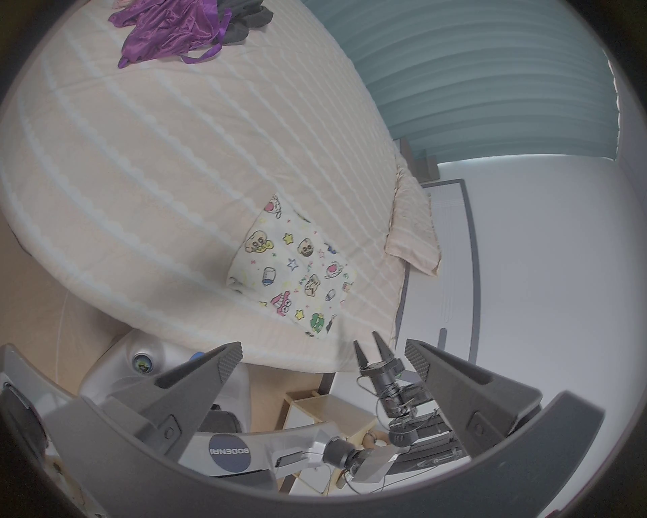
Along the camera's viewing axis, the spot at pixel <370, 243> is 66.3cm out.
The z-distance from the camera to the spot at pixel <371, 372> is 35.5cm.
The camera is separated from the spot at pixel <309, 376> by 100.4cm.
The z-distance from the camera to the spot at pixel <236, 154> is 27.1cm.
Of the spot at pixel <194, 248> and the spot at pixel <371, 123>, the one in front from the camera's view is the spot at pixel <194, 248>.
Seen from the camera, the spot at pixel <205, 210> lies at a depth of 23.7cm.
